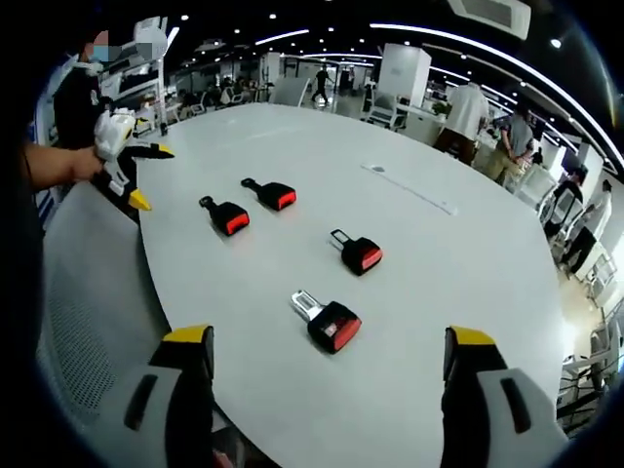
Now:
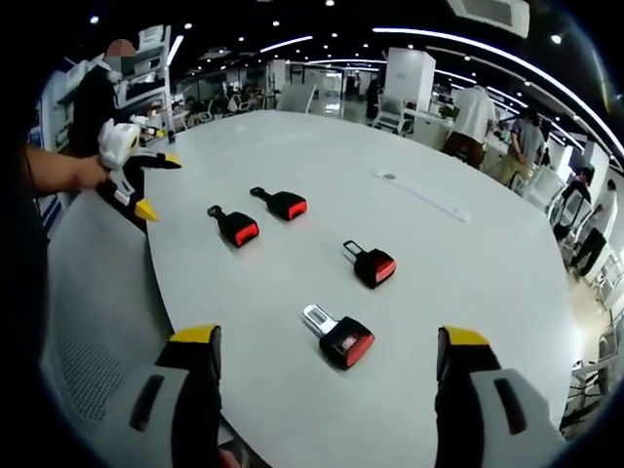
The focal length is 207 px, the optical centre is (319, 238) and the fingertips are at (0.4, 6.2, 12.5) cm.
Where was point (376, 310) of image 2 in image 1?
[363, 296]
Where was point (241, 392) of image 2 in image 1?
[234, 378]
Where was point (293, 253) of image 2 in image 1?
[282, 241]
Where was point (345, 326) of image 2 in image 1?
[332, 310]
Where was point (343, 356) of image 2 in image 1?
[331, 340]
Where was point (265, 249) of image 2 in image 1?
[255, 238]
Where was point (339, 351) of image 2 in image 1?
[327, 335]
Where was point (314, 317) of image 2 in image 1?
[302, 303]
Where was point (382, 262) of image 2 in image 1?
[369, 250]
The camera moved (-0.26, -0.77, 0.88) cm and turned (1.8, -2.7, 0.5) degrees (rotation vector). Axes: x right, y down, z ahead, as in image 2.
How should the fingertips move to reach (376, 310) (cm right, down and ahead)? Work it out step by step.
Same point in image 1: (363, 296)
Lens distortion: small
With the camera's turn undone = (363, 296) rotated by (-1.8, 2.7, -0.5) degrees = (374, 303)
Shift in y = 303 - 310 = -7 px, too small to triangulate
Depth by eye ≈ 25.8 cm
Right of the camera ≈ 7.7 cm
Down from the camera ≈ 9.6 cm
Offset = (right, down, depth) - fingertips = (7.7, 9.6, 25.8) - (0.4, 6.2, 12.5) = (7.3, 3.4, 13.3) cm
Between the fingers? no
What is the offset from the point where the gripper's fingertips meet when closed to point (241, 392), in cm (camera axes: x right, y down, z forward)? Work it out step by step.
Same point in image 1: (234, 378)
Lens distortion: too large to triangulate
Depth by eye ≈ 16.9 cm
Right of the camera ≈ -8.6 cm
Down from the camera ≈ 16.9 cm
Offset = (right, down, depth) - fingertips = (-8.6, 16.9, 16.9) - (0.4, 6.2, 12.5) = (-9.0, 10.7, 4.4) cm
Between the fingers? no
